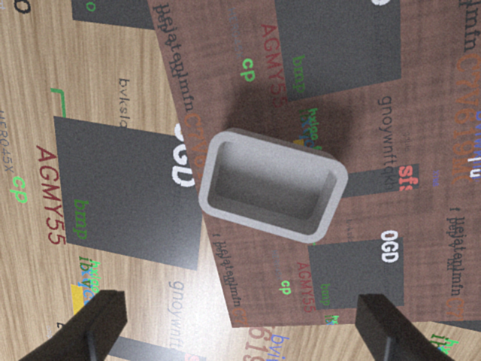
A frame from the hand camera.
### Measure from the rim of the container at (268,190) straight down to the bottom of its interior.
21 millimetres

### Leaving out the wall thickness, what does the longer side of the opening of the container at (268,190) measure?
69 millimetres

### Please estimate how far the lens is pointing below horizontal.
71°

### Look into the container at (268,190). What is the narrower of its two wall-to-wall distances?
43 millimetres

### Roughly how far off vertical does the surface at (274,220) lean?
0°

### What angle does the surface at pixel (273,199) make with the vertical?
90°

